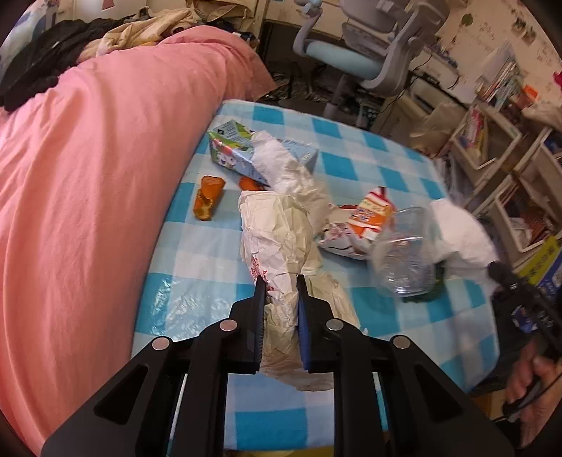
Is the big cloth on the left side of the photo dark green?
No, the big cloth on the left is pink.

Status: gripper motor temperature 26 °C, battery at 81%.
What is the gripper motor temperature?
The gripper motor temperature is 26 °C.

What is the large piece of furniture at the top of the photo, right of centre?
A desk chair

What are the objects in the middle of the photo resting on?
They are resting on a surface with a blue-and-white checked pattern.

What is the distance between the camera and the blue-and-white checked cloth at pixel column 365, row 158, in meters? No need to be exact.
The camera depth at the blue-and-white checked cloth at pixel column 365, row 158 is 0.36 m.

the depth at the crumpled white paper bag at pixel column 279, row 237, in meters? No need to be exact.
The distance between the lens and the crumpled white paper bag at pixel column 279, row 237 is 0.11 m.

